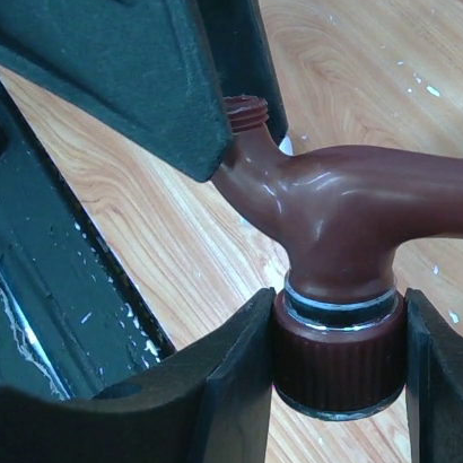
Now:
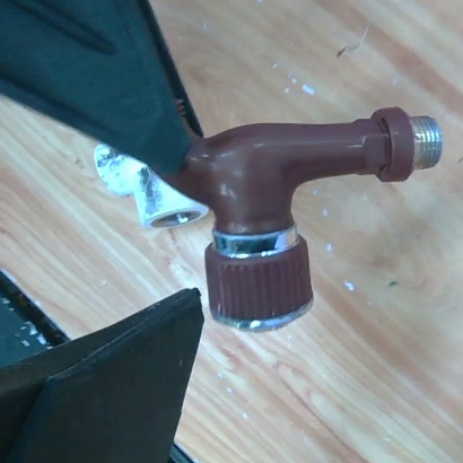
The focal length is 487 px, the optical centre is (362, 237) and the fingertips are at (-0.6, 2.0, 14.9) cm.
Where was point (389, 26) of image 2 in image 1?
out of view
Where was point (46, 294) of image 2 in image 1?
[146, 278]
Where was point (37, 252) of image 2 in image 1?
[143, 235]
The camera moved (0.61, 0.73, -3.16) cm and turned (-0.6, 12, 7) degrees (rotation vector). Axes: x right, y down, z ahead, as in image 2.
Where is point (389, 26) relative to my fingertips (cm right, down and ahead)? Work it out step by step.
In image 1: out of view, so can't triangulate
Depth by eye: about 30.8 cm
Right of the camera = (x - centre x) * depth / focal length = (389 - 362) * 30.8 / 487 = 1.7 cm
Down from the camera = (y - centre y) * depth / focal length = (26 - 237) * 30.8 / 487 = -13.3 cm
From the fingertips = (right, down, depth) - fingertips = (1.7, -13.3, 30.8) - (-0.6, 2.0, 14.9) = (2.3, -15.3, 15.9) cm
Would closing now pinch that exact spot? no
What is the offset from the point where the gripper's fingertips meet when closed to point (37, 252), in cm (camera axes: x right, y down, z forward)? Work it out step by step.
In image 1: (143, 235)
Lens distortion: small, but the parallax is too slight for a reliable depth
Depth by eye: about 29.8 cm
Right of the camera: about -20.1 cm
Down from the camera: about 0.9 cm
From the fingertips = (right, down, depth) - fingertips = (-20.1, 0.9, 29.8) - (-0.6, 2.0, 14.9) = (-19.5, -1.1, 14.9) cm
Would closing now pinch that exact spot? no
